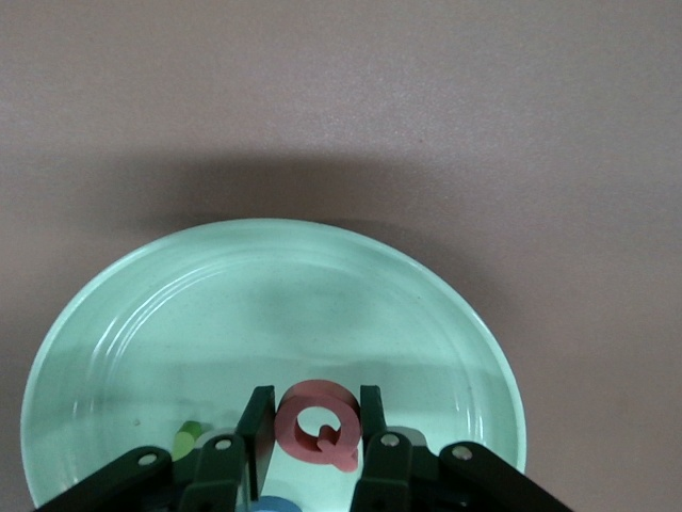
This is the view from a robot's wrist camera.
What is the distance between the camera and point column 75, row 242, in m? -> Looks like 0.171 metres.
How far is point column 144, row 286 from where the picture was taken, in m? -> 0.163 metres from the camera.
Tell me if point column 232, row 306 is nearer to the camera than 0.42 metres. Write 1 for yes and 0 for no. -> 1
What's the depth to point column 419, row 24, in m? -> I'd say 0.153 metres.
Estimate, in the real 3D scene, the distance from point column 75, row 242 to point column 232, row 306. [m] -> Around 0.071 metres, point to point.
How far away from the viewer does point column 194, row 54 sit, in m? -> I'd say 0.155 metres.
